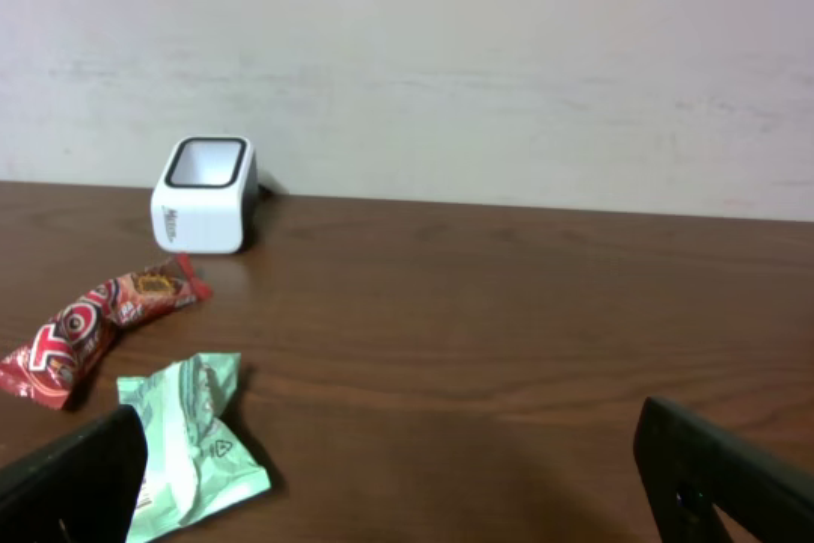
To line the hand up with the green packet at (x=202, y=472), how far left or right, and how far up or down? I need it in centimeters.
8.8 to the left and 11.8 down
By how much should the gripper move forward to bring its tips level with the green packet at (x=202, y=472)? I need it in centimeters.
10.3
